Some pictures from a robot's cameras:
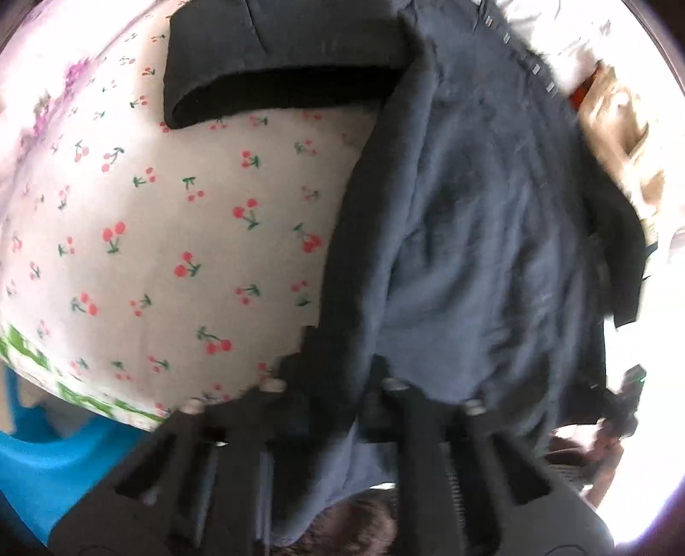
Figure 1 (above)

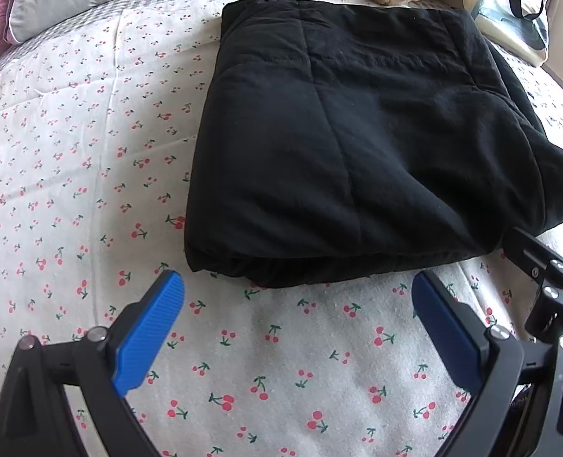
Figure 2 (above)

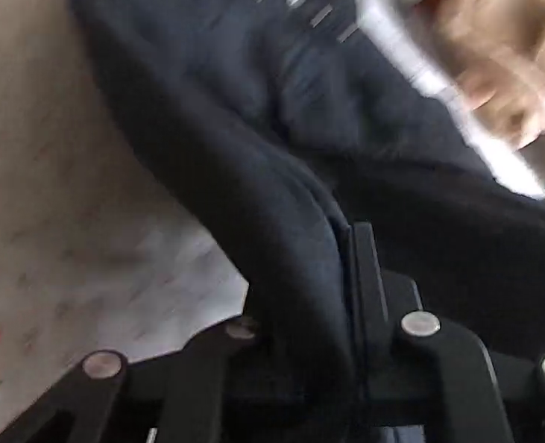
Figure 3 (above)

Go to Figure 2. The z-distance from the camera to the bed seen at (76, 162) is 25.6 cm.
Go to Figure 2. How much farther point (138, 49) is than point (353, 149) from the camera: 19.6 cm.
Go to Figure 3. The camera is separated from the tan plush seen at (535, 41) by 91.1 cm.
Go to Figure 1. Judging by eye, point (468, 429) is 5.7 cm from the camera.
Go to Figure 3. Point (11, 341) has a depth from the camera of 26.2 cm.
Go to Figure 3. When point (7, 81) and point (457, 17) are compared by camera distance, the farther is point (457, 17).
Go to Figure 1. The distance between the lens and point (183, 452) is 4.5 cm.
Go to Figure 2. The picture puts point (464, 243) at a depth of 14.6 cm.
